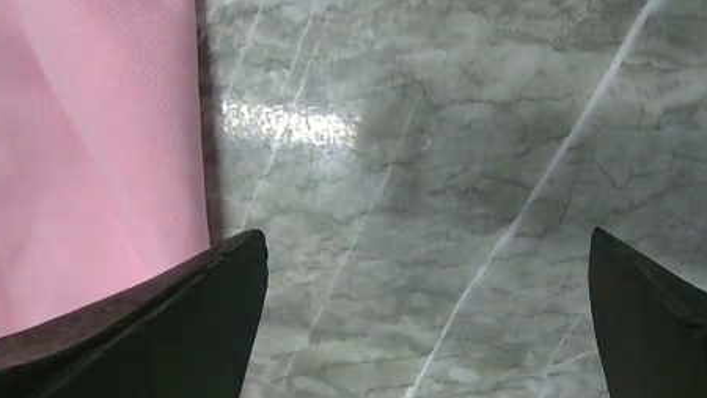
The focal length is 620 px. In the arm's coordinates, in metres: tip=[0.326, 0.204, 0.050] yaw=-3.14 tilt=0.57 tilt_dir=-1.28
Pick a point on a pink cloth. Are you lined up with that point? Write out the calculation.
Pink cloth: at (68, 170)
Going straight down, the gripper lands at: (451, 193)
Offset right in the image ≈ -0.127 m
Offset up in the image ≈ 0.001 m
Image right, in the arm's axes = (cos(yaw), sin(yaw)) = (cos(-3.14), sin(-3.14)) = (-1.000, -0.002)
Image up, in the arm's axes = (-sin(yaw), cos(yaw)) = (0.002, -1.000)
Move = offset right × image right + offset up × image up = -0.127 × (-1.000, -0.002) + 0.001 × (0.002, -1.000) = (0.127, -0.001) m
Goal = tip + move = (0.326, 0.204) + (0.127, -0.001) = (0.453, 0.203) m
Length of the move = √(0.127² + (-0.001)²) = 0.127 m
Lined up (within 0.02 m)? 0.127 ≥ 0.02, so no
